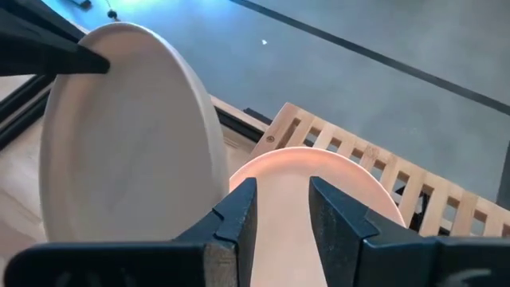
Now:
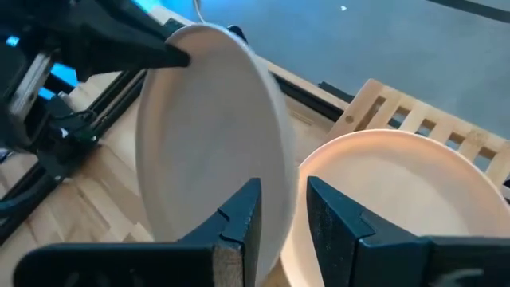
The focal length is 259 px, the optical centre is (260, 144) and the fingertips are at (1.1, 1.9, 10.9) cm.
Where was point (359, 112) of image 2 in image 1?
[279, 132]
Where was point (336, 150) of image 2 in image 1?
[260, 167]
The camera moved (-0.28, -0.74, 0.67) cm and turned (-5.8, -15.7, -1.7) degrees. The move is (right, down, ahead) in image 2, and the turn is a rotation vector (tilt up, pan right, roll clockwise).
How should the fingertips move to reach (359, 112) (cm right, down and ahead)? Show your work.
Match in image 1: (279, 132)
Lens distortion: small
Without the rotation = (279, 132) rotated by (5.8, 15.7, 1.7) degrees = (355, 106)
Shift in y = 106 − 112 = -6 px, too small to triangulate
Depth by eye ≈ 28.2 cm
Right of the camera = (x − centre x) × depth ÷ focal length = (359 − 260) × 28.2 ÷ 259 = 10.8 cm
Down from the camera = (y − centre y) × depth ÷ focal length = (112 − 144) × 28.2 ÷ 259 = -3.5 cm
Offset = (right, down, depth) − fingertips = (10.8, -3.5, 28.2) − (1.1, 1.9, 10.9) = (9.7, -5.4, 17.3) cm
Would closing now pinch that exact spot? no
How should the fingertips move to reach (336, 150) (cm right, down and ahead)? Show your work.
Match in image 1: (260, 167)
Lens distortion: small
Without the rotation = (260, 167) rotated by (5.8, 15.7, 1.7) degrees = (332, 142)
Shift in y = 142 − 150 = -8 px, too small to triangulate
Depth by eye ≈ 26.0 cm
Right of the camera = (x − centre x) × depth ÷ focal length = (336 − 260) × 26.0 ÷ 259 = 7.6 cm
Down from the camera = (y − centre y) × depth ÷ focal length = (150 − 144) × 26.0 ÷ 259 = 0.6 cm
Offset = (right, down, depth) − fingertips = (7.6, 0.6, 26.0) − (1.1, 1.9, 10.9) = (6.5, -1.3, 15.1) cm
Would closing now pinch that exact spot? no
